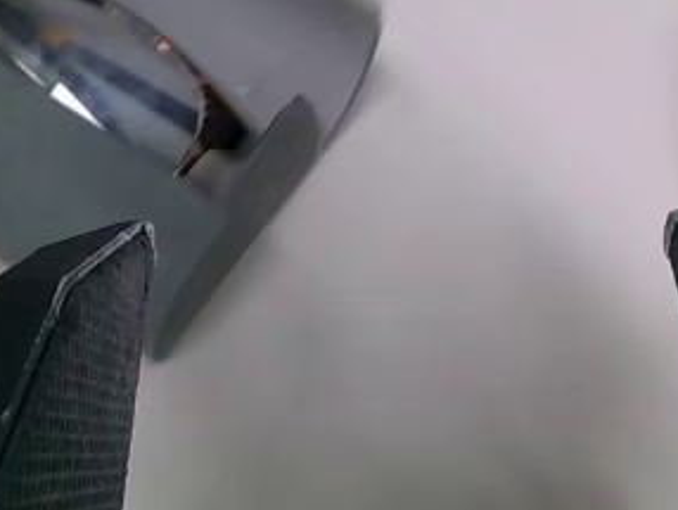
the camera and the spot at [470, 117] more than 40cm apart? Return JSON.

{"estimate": false}

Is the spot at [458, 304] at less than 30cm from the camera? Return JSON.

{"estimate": true}

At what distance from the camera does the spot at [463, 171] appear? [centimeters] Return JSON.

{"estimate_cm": 20.1}

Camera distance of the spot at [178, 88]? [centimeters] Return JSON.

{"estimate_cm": 17.0}

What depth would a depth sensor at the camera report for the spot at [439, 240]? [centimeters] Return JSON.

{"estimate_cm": 19.0}

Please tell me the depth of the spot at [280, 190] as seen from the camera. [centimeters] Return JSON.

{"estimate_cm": 18.3}

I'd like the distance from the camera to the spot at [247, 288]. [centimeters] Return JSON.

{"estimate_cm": 17.7}

